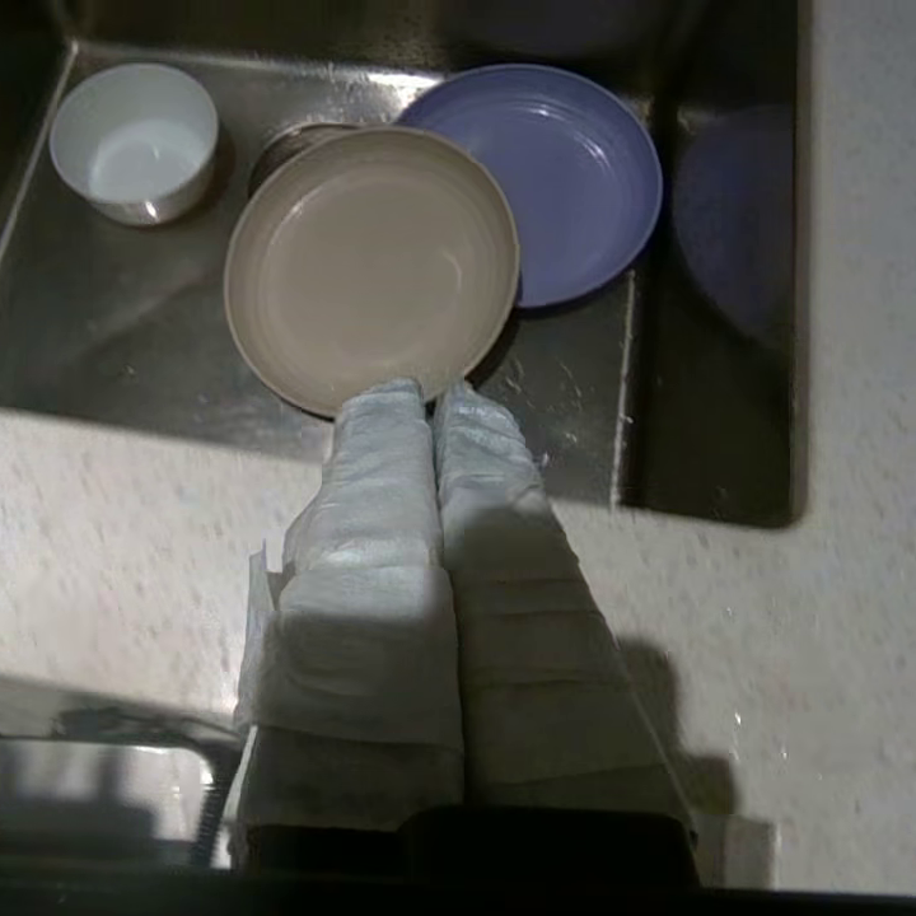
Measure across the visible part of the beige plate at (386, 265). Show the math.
Physical size ≈ 18.8 cm
Edge pixels: (226, 292), (517, 244)
Apparent size = √((517 - 226)² + (292 - 244)²) = 295 px
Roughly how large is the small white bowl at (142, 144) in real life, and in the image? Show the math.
Physical size ≈ 11.5 cm
Edge pixels: (51, 130), (213, 155)
Apparent size = √((213 - 51)² + (155 - 130)²) = 164 px
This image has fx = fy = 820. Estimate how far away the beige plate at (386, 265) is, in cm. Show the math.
Depth = focal length × physical size / apparent size = 820 × 18.8 / 295 = 52.3 cm
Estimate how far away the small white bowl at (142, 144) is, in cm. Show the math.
Depth = focal length × physical size / apparent size = 820 × 11.5 / 164 = 57.5 cm
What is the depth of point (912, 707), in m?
0.270
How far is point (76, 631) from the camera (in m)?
0.294
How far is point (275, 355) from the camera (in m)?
0.530
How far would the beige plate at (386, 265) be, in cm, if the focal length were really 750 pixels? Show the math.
Depth = focal length × physical size / apparent size = 750 × 18.8 / 295 = 47.8 cm
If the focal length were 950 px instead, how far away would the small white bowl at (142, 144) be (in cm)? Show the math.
Depth = focal length × physical size / apparent size = 950 × 11.5 / 164 = 66.6 cm
